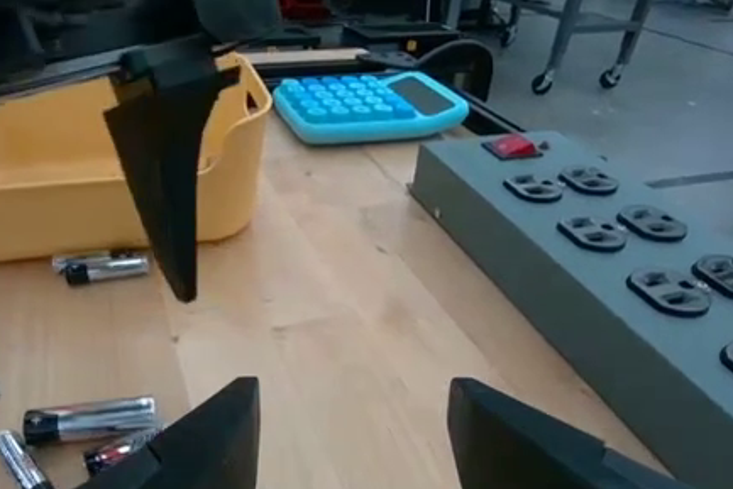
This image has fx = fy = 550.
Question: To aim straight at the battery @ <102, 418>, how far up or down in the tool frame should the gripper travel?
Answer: Down by 6.2cm.

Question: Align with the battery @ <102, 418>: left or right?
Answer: Left.

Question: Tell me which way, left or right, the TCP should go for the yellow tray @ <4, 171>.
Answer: Left.

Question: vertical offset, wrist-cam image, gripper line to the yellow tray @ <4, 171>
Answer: Up by 0.8cm.

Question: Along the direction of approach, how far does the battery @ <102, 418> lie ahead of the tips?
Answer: 8.8cm.

